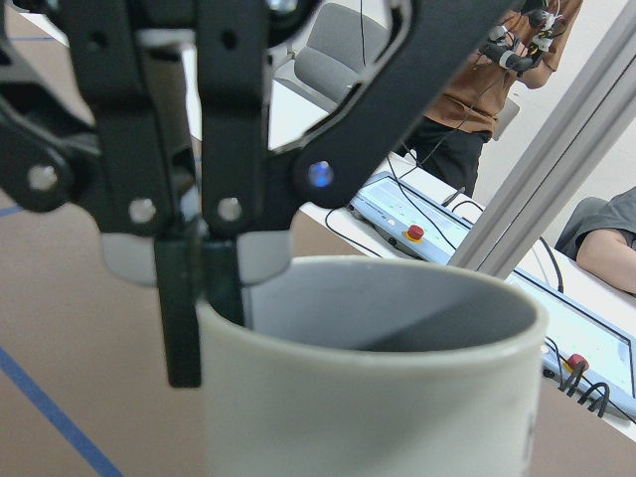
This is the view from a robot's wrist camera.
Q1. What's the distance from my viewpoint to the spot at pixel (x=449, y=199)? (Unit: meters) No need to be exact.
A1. 1.10 m.

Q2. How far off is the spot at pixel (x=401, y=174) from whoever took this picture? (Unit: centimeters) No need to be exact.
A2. Approximately 116 cm.

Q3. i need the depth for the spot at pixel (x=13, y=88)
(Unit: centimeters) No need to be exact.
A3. Close to 9 cm.

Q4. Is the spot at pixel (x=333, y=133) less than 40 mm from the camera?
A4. no

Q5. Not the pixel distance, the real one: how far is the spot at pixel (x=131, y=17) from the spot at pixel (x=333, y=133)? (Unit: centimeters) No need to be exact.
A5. Close to 4 cm.

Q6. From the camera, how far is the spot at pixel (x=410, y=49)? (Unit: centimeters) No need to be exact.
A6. I'd say 8 cm.

